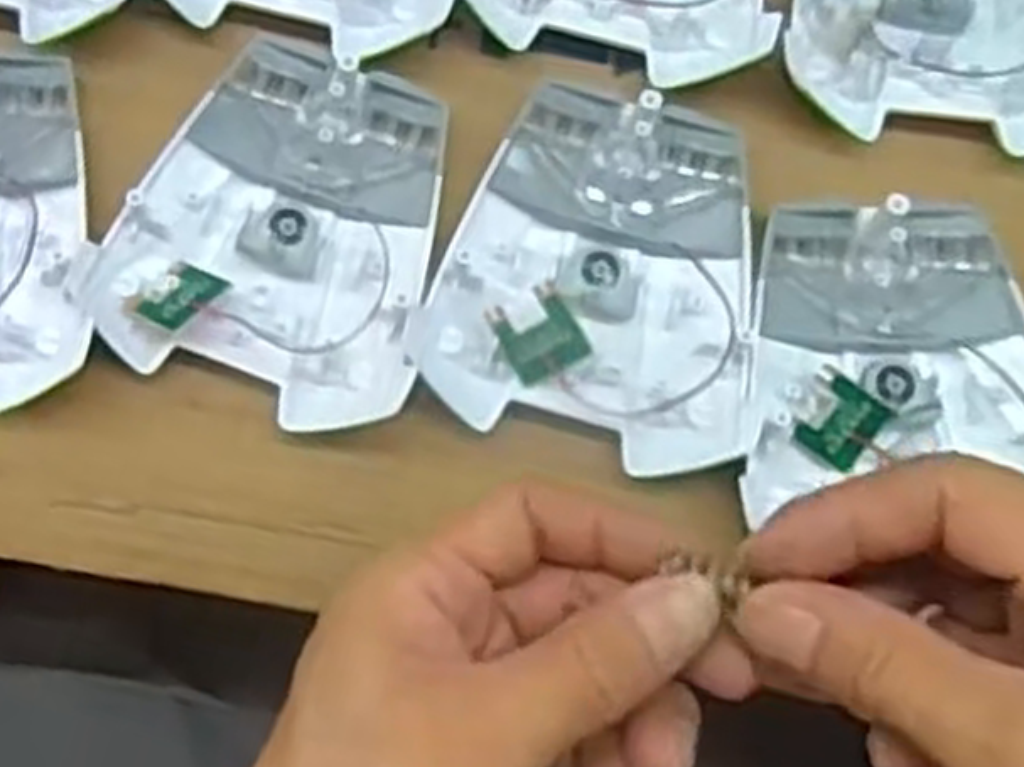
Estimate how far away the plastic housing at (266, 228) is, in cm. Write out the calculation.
Edges: (412, 83), (278, 425)
Real span ≈ 11.1 cm
Span in the image = √((412 − 278)² + (425 − 83)²) = 367 px
Focal length ≈ 1340 px
Depth = focal length × real span / span in the image = 1340 × 11.1 / 367 = 40.5 cm
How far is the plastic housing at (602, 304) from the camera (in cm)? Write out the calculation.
Edges: (650, 90), (647, 479)
Real span ≈ 11.7 cm
Span in the image = √((650 − 647)² + (479 − 90)²) = 389 px
Depth = focal length × real span / span in the image = 1340 × 11.7 / 389 = 40.3 cm
